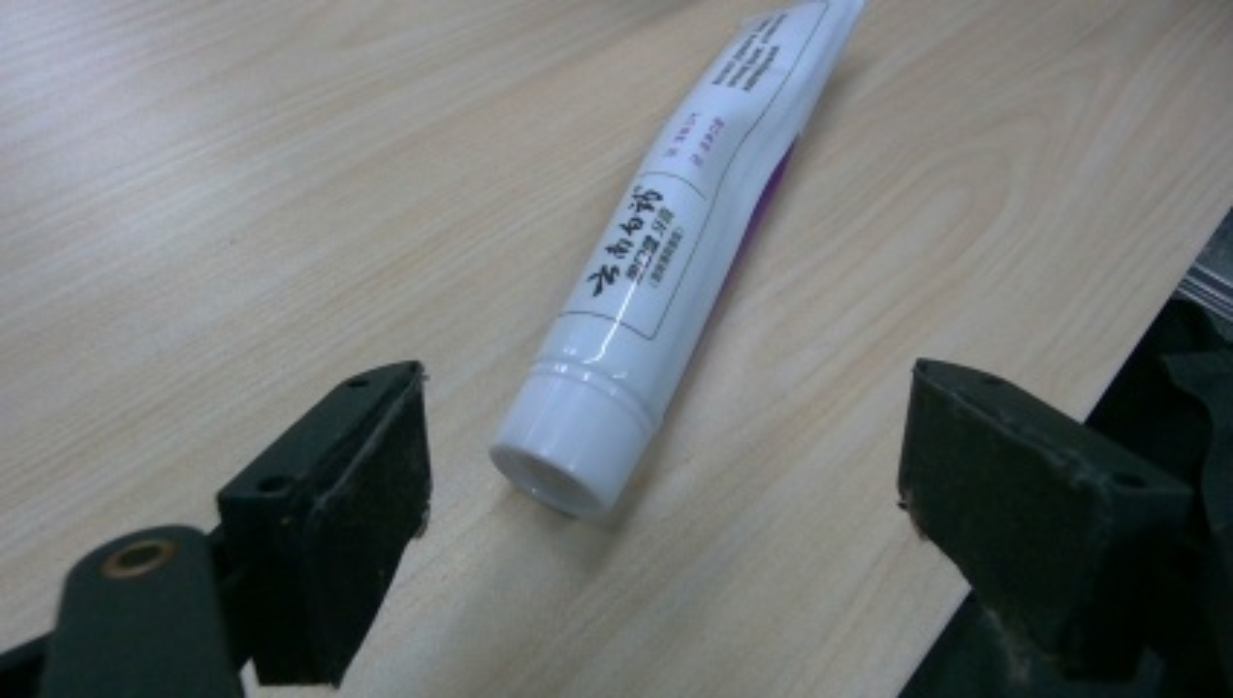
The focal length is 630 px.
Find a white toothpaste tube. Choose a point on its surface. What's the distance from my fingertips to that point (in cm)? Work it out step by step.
Where the fingertips would meet: pixel (670, 391), depth ≈ 11.4 cm
White toothpaste tube: pixel (684, 248), depth ≈ 14.0 cm
Ahead = object depth - fingertip depth = 14.0 - 11.4 = 2.6 cm
Right of the fingertips ≈ 0.5 cm
Down from the fingertips ≈ -3.0 cm
Distance = √(ahead² + right² + down²) = √(2.6² + 0.5² + (-3.0)²) = 4.0 cm
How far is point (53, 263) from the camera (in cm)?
15.7
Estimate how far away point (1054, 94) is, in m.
0.23
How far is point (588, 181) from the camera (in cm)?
18.7
